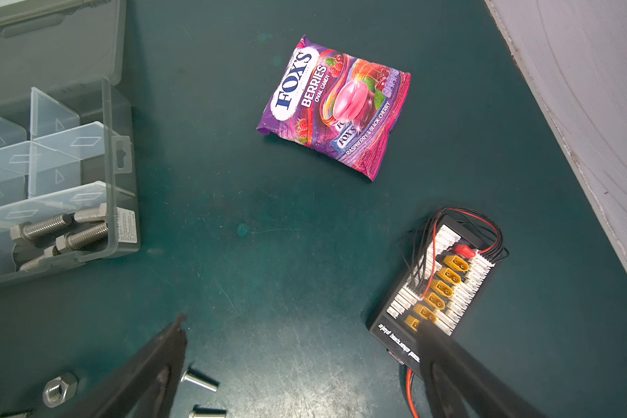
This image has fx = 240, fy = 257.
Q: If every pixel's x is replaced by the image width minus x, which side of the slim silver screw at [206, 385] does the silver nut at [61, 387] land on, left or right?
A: right
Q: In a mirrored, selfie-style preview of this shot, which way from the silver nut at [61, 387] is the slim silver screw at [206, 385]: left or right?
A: left
